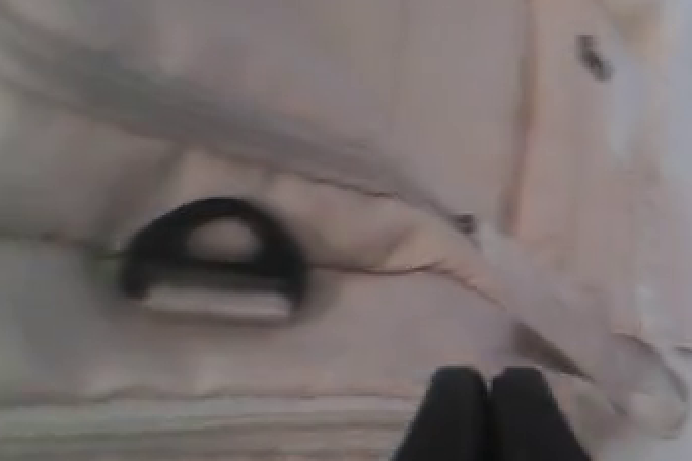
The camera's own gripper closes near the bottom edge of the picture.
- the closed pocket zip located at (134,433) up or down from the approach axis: Down
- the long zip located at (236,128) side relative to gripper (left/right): Left
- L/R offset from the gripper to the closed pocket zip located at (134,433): Left 3.4 inches
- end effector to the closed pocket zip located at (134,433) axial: 4.5 inches
